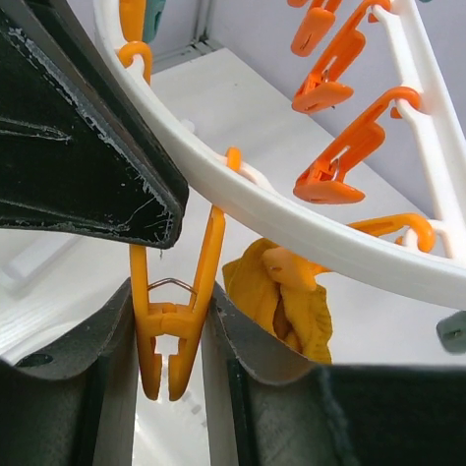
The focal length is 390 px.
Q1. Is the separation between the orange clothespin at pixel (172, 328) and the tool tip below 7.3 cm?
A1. Yes.

